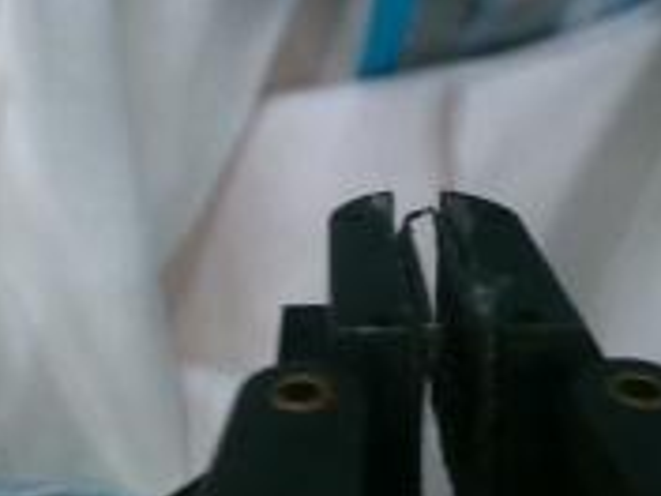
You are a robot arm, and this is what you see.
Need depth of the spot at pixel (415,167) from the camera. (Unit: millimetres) Approx. 206 millimetres
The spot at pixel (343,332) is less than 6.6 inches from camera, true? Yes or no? Yes
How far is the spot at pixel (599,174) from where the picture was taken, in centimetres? Approx. 20 centimetres
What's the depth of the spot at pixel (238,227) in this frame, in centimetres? Approx. 20 centimetres
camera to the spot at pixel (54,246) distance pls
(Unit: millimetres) Approx. 172 millimetres
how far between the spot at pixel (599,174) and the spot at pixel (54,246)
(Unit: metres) Approx. 0.13 metres
